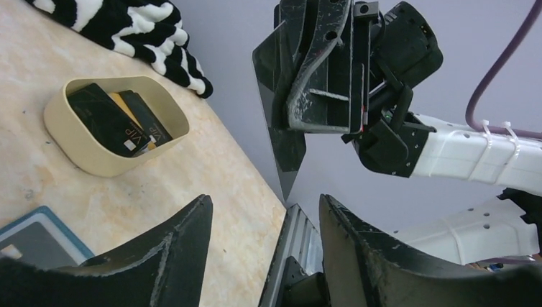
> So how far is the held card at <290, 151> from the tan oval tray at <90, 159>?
22 cm
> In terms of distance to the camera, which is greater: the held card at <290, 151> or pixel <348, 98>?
Pixel <348, 98>
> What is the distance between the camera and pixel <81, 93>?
31 cm
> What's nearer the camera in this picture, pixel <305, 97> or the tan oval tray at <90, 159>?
Pixel <305, 97>
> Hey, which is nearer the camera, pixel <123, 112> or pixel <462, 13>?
Pixel <123, 112>
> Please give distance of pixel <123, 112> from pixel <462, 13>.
63 cm
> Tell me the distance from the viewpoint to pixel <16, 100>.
28 cm
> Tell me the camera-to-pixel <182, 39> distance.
61 cm
